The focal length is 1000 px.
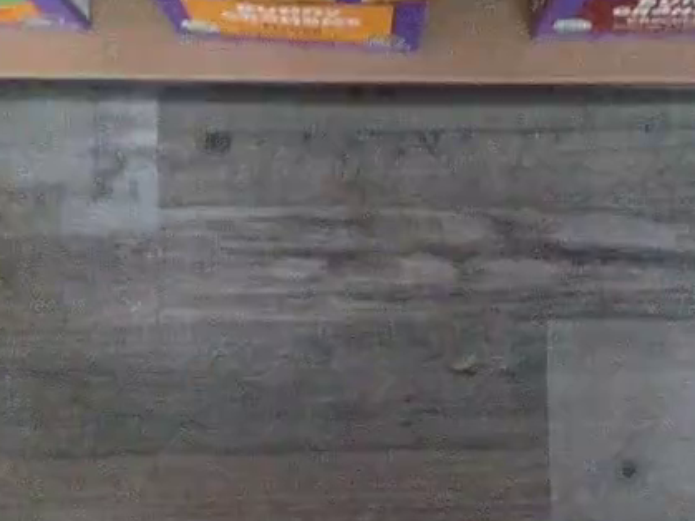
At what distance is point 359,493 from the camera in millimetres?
631

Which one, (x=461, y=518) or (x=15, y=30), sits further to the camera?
(x=461, y=518)

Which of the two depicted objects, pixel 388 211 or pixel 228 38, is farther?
pixel 388 211

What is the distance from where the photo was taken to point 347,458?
63.2 cm

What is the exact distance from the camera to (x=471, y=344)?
0.64m

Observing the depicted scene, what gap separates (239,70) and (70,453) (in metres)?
0.26

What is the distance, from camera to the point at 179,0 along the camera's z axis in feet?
1.68

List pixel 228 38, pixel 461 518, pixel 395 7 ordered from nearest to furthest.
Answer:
pixel 395 7 → pixel 228 38 → pixel 461 518

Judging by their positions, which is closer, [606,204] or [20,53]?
[20,53]

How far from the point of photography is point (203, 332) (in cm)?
64.0

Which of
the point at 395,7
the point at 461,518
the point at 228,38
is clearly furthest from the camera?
the point at 461,518

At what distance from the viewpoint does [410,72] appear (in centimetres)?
58.3

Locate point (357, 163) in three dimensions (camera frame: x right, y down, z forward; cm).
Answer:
(0.7, -6.3, 64.9)

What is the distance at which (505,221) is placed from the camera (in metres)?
0.64

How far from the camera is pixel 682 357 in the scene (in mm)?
635

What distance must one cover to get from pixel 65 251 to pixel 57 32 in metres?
0.14

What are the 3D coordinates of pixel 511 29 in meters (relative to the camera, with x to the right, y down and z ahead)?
(0.096, -0.134, 0.584)

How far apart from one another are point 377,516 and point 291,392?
0.10m

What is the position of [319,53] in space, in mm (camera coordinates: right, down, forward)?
(-16, -119, 582)

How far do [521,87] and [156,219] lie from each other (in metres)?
0.25

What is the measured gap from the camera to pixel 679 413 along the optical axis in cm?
63.2

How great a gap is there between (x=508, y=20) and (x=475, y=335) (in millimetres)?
195

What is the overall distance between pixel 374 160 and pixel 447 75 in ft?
0.29
